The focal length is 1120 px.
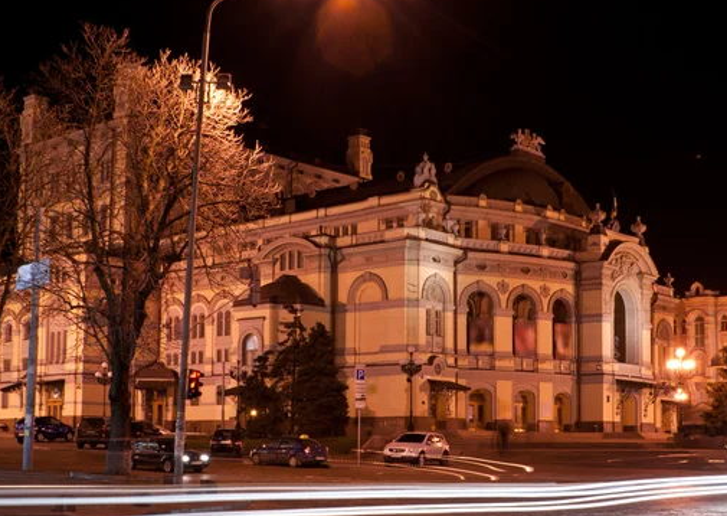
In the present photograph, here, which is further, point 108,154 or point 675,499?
point 108,154

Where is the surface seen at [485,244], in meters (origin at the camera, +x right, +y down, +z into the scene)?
(8.63, -0.97, 78.87)

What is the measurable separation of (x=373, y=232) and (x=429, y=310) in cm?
642

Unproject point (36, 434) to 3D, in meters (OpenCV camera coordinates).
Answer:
(-20.54, 11.09, 70.30)

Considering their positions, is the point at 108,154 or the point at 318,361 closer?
the point at 108,154

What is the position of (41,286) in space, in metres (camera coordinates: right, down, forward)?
(-10.44, 0.91, 36.13)

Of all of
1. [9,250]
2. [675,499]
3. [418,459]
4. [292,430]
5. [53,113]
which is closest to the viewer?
[675,499]

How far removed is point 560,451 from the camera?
224ft

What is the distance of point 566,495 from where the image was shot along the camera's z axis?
30009mm

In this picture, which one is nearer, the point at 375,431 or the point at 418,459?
the point at 418,459

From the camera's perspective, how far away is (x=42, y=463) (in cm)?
4383

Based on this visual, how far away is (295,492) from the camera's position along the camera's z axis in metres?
28.7

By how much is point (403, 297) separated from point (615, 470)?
86.6 feet

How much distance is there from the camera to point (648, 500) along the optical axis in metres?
29.1

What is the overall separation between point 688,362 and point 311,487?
46818 millimetres

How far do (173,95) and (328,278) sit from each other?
135ft

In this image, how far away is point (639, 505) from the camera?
27576 mm

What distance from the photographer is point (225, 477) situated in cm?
3766

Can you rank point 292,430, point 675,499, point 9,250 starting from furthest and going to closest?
1. point 292,430
2. point 9,250
3. point 675,499

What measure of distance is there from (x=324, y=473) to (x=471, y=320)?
35.9m

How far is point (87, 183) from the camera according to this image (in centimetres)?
3718

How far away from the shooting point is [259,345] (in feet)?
251

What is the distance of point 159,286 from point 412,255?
36738 millimetres
